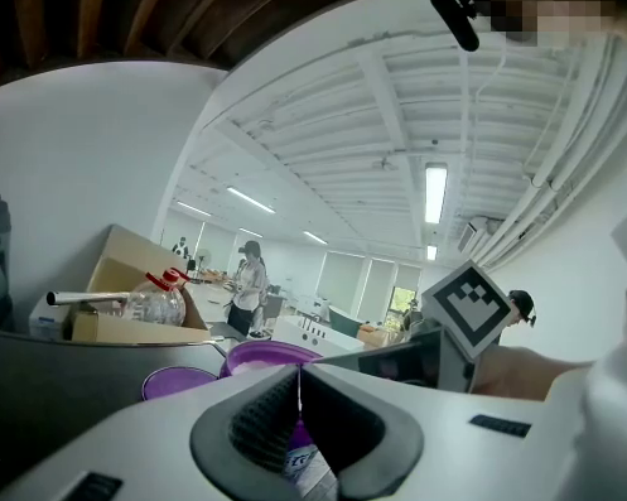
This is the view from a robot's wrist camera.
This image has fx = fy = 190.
**Question:** How far away from the viewer does the point at 294,164 sit?
**Answer:** The point at 294,164 sits about 8.8 ft away.

**Question:** How far away from the viewer does the point at 342,287 sit?
**Answer:** The point at 342,287 sits about 15.6 ft away.

**Question:** How far away from the viewer does the point at 348,235 sit?
**Answer:** The point at 348,235 sits about 15.6 ft away.

**Question:** How far away from the viewer does the point at 377,192 sit?
**Answer:** The point at 377,192 sits about 9.4 ft away.

**Question:** How far away from the viewer does the point at 384,145 sit?
**Answer:** The point at 384,145 sits about 6.2 ft away.

**Question:** How far away from the viewer does the point at 341,198 sit?
**Answer:** The point at 341,198 sits about 11.2 ft away.

**Question:** Estimate how far from the lens the point at 430,221 is.
**Answer:** That's 7.7 ft.

